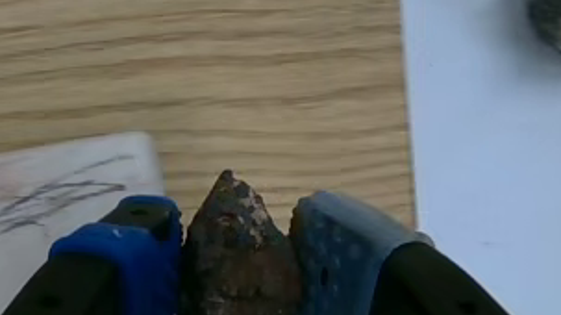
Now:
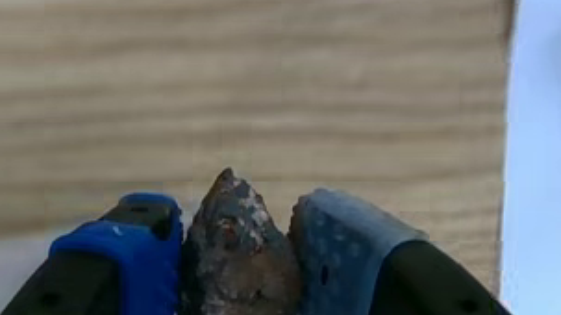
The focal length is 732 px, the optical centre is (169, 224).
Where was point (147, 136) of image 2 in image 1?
[71, 67]
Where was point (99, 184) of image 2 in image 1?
[33, 112]
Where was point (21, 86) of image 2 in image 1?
out of view
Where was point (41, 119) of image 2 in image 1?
out of view
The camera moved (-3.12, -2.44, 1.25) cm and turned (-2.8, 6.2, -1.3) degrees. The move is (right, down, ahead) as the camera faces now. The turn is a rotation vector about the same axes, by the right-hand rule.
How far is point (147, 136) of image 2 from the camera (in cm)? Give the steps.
In image 1: (71, 67)
Lens distortion: small
Corrected for the turn = (71, 67) rotated by (2.8, -6.2, 1.3) degrees = (-9, 22)
Disparity in x = -9 - 147 = -156 px
Pixels from centre = -9 - 169 = -178 px
Depth = (focal length · move right - pixels from centre · move ahead) / disparity = (732 · (-3.12) - (-178) · 1.25) / (-156) = (-2283.84 - (-222.5)) / (-156) = -2061.34 / (-156) = 13.2 cm
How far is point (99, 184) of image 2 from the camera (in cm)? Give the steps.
In image 1: (33, 112)
Lens distortion: small
Corrected for the turn = (33, 112) rotated by (2.8, -6.2, 1.3) degrees = (-49, 67)
Disparity in x = -49 - 99 = -148 px
Pixels from centre = -49 - 169 = -218 px
Depth = (focal length · move right - pixels from centre · move ahead) / disparity = (732 · (-3.12) - (-218) · 1.25) / (-148) = (-2283.84 - (-272.5)) / (-148) = -2011.34 / (-148) = 13.6 cm
